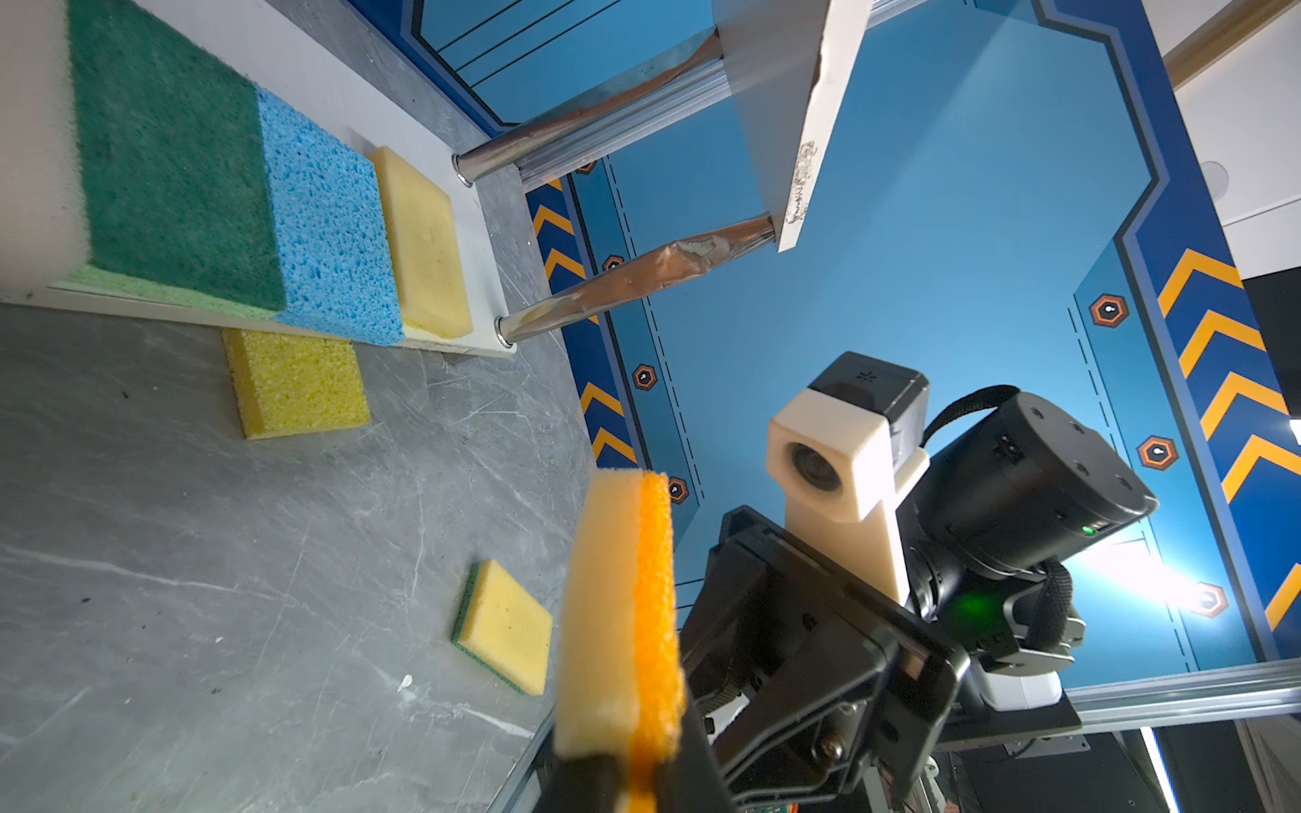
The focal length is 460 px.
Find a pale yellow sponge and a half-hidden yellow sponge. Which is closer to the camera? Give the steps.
Pale yellow sponge: at (417, 204), depth ≈ 33.7 cm
Half-hidden yellow sponge: at (295, 377), depth ≈ 28.7 cm
Compare the depths: 28.7 < 33.7
Closer to the camera: half-hidden yellow sponge
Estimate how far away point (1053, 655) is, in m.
0.231
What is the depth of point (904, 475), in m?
0.154
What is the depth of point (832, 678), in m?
0.148
